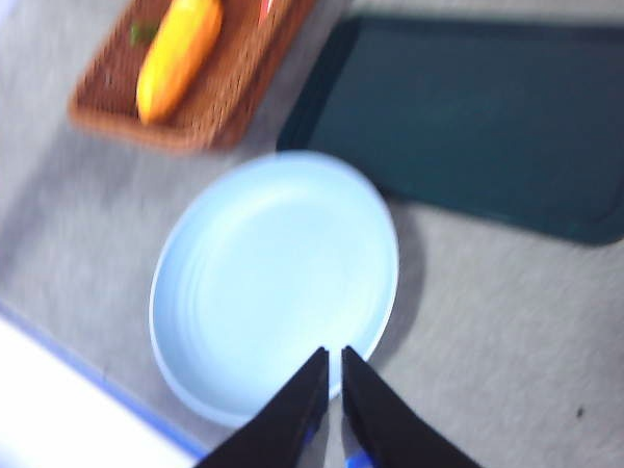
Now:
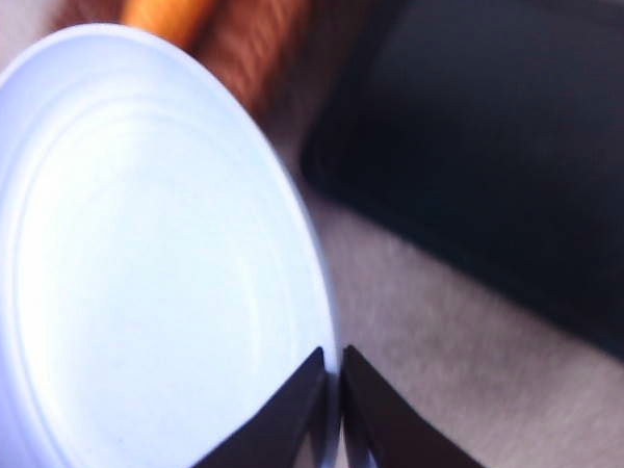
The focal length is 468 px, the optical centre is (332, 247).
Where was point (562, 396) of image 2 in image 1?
[491, 268]
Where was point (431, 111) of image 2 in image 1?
[371, 100]
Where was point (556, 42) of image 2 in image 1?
[450, 42]
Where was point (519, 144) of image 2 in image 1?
[435, 107]
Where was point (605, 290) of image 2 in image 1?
[509, 187]
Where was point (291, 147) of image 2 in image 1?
[272, 143]
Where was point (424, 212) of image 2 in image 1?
[374, 165]
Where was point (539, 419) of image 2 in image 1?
[477, 288]
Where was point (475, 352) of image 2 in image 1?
[423, 252]
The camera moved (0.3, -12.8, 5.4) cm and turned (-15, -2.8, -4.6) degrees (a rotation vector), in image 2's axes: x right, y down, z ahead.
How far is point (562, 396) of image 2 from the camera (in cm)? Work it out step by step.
Match in image 1: (491, 268)
Lens distortion: small
Without the rotation = (491, 268) rotated by (15, 2.8, 4.6) degrees = (523, 158)
Disparity in y = 158 - 396 = -238 px
Pixels from centre = 158 - 247 = -89 px
Depth = (focal length · move down - pixels from centre · move ahead) / disparity = (468 · (-12.8) - (-89) · 5.4) / (-238) = (-5990.4 - (-480.6)) / (-238) = -5509.8 / (-238) = 23.2 cm
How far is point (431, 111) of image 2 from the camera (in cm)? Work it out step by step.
Match in image 1: (371, 100)
Lens distortion: small
Without the rotation = (371, 100) rotated by (15, 2.8, 4.6) degrees = (420, -46)
Disparity in y = -46 - 111 = -157 px
Pixels from centre = -46 - 247 = -293 px
Depth = (focal length · move down - pixels from centre · move ahead) / disparity = (468 · (-12.8) - (-293) · 5.4) / (-157) = (-5990.4 - (-1582.2)) / (-157) = -4408.2 / (-157) = 28.1 cm
